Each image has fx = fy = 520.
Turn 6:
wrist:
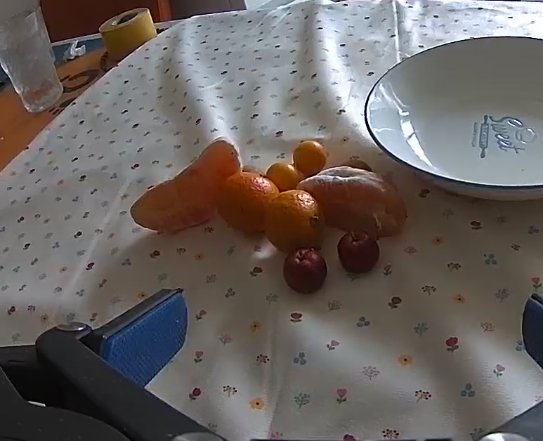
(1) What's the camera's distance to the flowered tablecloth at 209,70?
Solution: About 0.588 m.
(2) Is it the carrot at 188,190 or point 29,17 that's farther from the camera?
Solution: Point 29,17.
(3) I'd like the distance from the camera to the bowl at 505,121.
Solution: About 0.370 m.
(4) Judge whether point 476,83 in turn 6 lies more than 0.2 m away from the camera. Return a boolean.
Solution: True
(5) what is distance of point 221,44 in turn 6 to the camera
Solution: About 0.645 m.
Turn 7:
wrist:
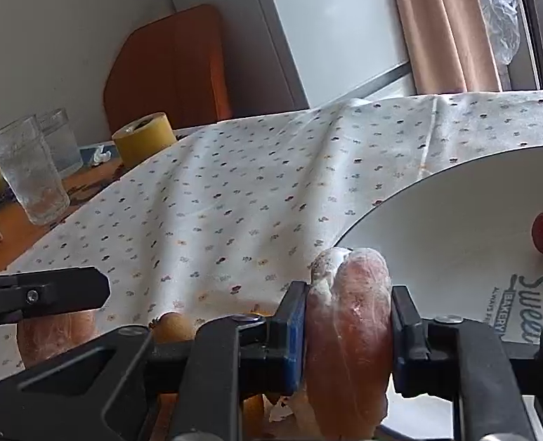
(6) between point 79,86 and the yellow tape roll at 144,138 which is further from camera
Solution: Point 79,86.
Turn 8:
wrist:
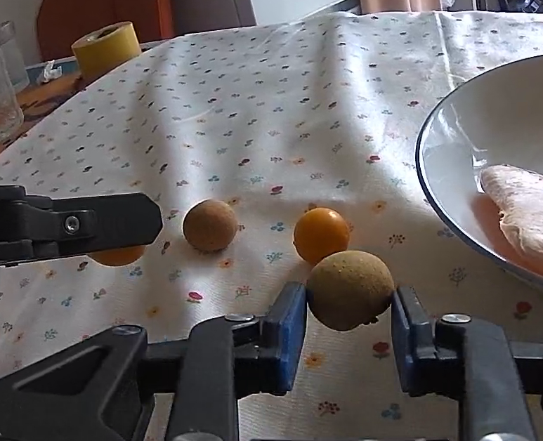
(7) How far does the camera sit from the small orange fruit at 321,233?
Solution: About 0.230 m.
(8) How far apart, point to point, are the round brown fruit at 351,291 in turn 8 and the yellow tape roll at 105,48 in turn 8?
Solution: About 0.534 m.
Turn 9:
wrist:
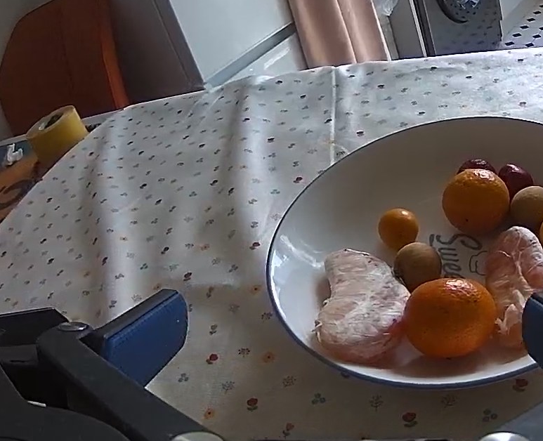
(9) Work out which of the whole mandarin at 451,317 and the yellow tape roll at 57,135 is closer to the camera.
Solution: The whole mandarin.
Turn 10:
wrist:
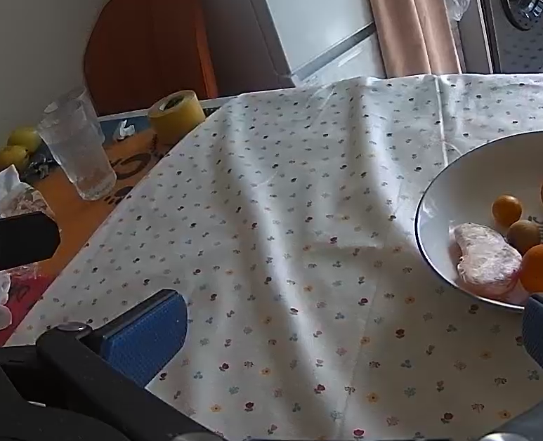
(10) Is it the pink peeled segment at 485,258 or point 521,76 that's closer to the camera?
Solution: The pink peeled segment at 485,258.
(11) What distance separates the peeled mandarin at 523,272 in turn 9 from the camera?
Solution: About 0.236 m.
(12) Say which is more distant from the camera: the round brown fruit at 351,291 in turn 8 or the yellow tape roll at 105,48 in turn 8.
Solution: The yellow tape roll.
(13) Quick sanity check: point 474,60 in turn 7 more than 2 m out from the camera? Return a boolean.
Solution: False
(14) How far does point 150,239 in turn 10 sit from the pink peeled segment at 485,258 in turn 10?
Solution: About 0.364 m.
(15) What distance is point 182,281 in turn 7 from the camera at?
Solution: About 0.369 m.
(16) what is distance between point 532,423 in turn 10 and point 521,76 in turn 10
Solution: About 0.621 m.
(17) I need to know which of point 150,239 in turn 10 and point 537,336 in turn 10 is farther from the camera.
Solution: Point 150,239 in turn 10.
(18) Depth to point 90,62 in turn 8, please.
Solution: About 0.570 m.
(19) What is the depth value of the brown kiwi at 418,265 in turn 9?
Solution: About 0.271 m.
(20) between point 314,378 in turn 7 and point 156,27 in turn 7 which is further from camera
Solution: Point 156,27 in turn 7.
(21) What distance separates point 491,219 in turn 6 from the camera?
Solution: About 0.305 m.
